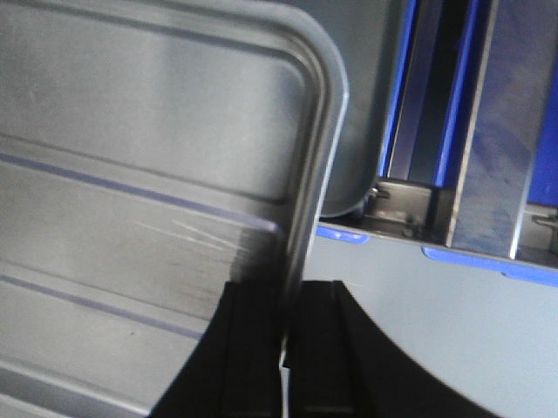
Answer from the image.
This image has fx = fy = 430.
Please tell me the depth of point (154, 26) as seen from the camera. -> 5.0 inches
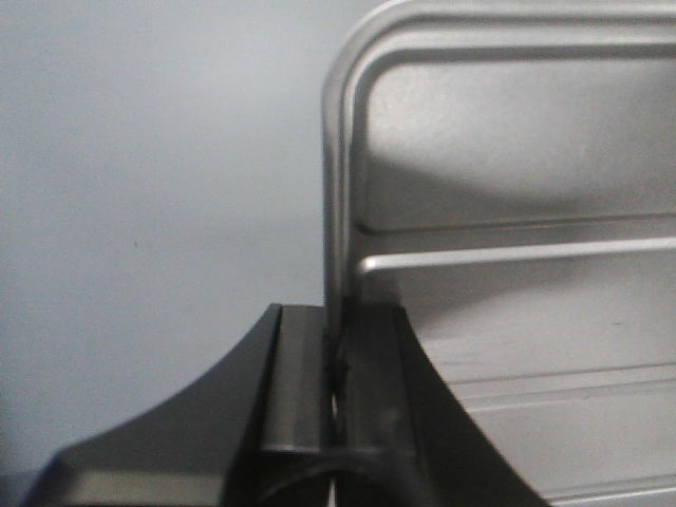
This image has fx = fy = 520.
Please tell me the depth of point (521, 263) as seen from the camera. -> 4.9 inches
